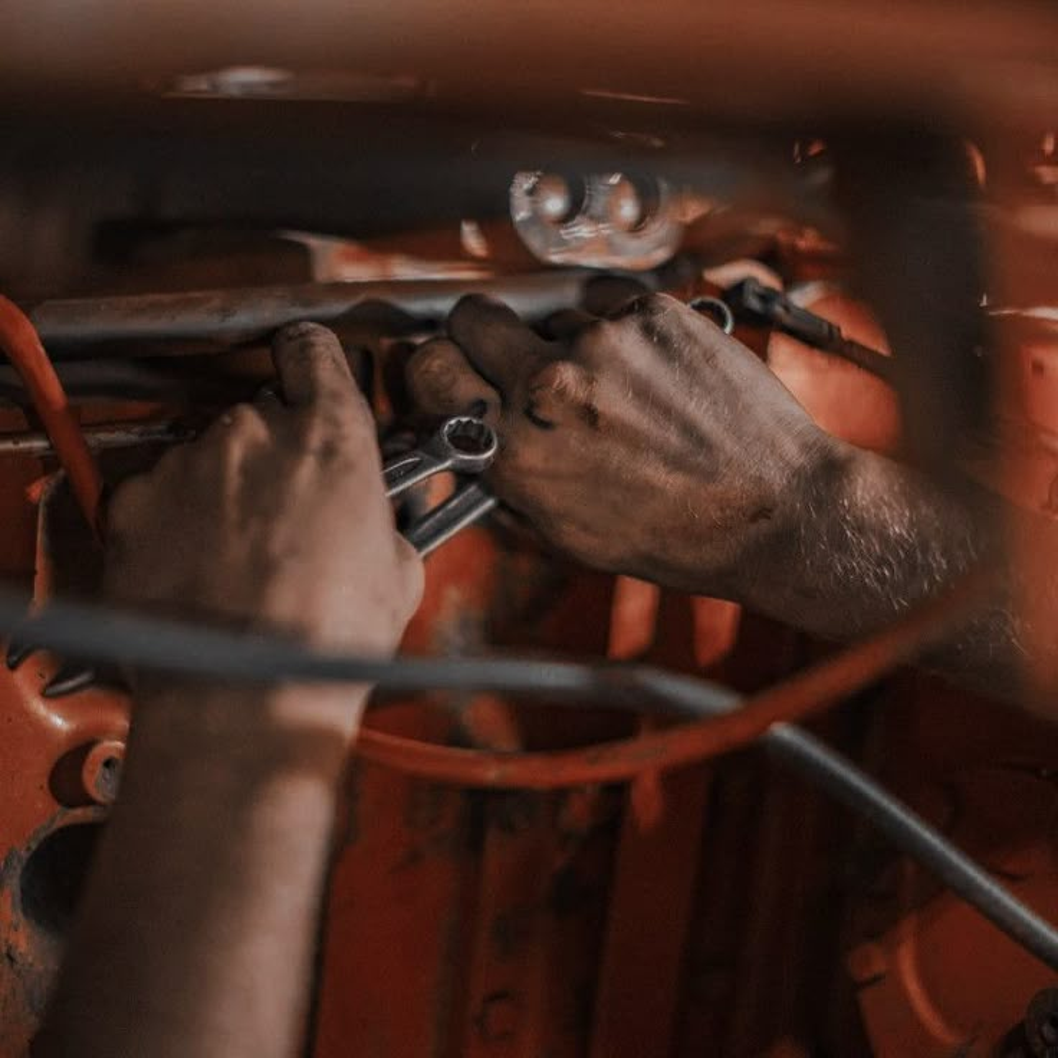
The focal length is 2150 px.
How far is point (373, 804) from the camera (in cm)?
89.4
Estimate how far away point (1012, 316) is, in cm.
95.9
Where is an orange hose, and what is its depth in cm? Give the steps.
Position in the image: (702, 730)
Edge pixels: (361, 756), (986, 584)
Size in pixels = √((986 - 361)² + (756 - 584)²) = 648 px
True size ≈ 22.4 cm
Depth = focal length × true size / size in pixels = 2150 × 22.4 / 648 = 74.3 cm
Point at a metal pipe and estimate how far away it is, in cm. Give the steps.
Position in the image: (281, 309)
Edge pixels: (35, 322), (582, 283)
Size in pixels = √((582 - 35)² + (322 - 283)²) = 548 px
True size ≈ 20.6 cm
Depth = focal length × true size / size in pixels = 2150 × 20.6 / 548 = 80.8 cm
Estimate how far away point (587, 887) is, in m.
0.957
